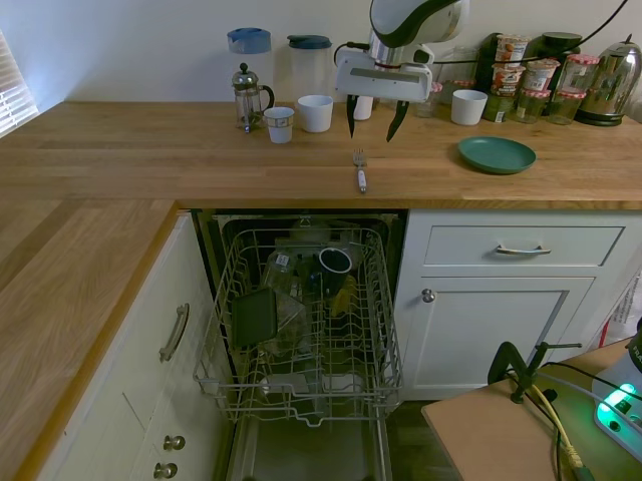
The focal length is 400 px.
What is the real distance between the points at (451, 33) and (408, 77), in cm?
13.9
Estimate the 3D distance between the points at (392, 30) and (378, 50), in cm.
14.2
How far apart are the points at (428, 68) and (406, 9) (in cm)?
21.3
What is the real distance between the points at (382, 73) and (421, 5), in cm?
22.7
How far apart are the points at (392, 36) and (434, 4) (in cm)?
7.9
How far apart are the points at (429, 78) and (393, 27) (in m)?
0.214
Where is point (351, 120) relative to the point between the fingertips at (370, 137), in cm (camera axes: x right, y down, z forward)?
-4.6, -2.8, -3.7
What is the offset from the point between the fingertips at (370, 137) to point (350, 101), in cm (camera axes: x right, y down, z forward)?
-5.0, -6.0, -6.3
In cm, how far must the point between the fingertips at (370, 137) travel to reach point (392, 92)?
11.5
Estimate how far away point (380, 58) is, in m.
0.755
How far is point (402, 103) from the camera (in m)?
0.839
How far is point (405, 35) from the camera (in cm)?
61.2
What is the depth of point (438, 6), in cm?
56.3
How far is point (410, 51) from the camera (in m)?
0.749
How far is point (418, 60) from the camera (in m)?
0.763
